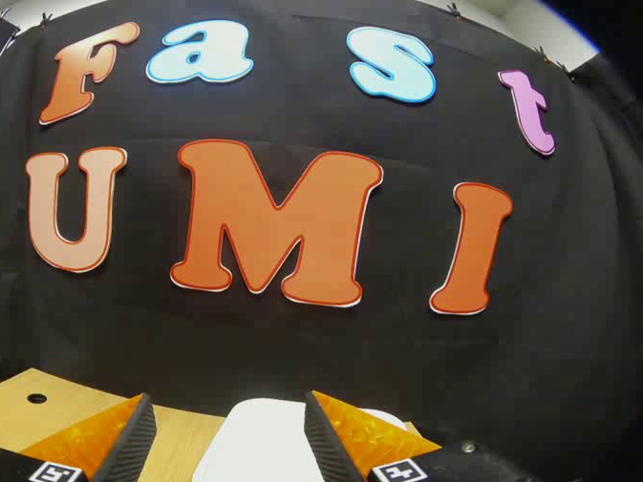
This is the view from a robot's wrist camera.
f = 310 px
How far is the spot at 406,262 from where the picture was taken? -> 20.2 inches.
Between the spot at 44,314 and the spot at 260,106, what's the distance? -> 26.8 inches.
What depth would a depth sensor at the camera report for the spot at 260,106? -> 19.3 inches.
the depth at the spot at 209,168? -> 18.7 inches.
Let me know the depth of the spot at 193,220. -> 19.0 inches.
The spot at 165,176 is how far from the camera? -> 18.9 inches.
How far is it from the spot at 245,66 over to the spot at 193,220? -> 13.8 inches.
